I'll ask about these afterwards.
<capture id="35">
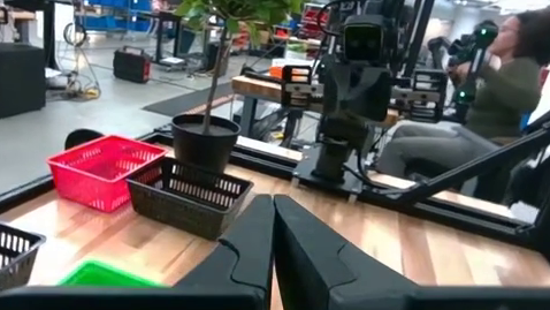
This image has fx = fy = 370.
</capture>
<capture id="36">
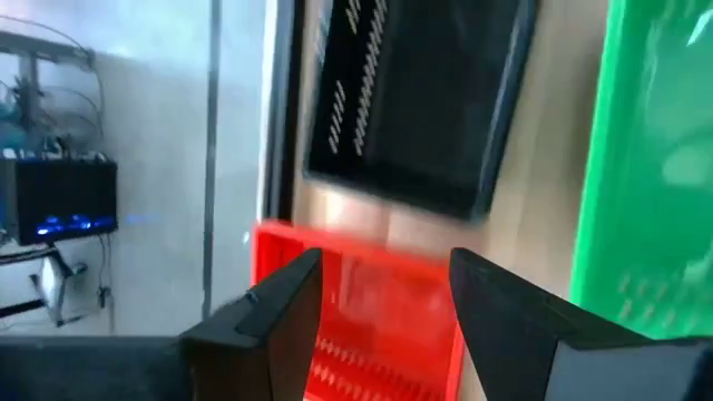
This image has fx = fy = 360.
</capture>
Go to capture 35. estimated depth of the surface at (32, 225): 45.4 cm
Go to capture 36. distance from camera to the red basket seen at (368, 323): 29.7 cm
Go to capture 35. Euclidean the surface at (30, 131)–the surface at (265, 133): 189.0 cm
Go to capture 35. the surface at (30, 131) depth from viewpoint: 272.4 cm
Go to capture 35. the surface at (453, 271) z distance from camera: 56.5 cm
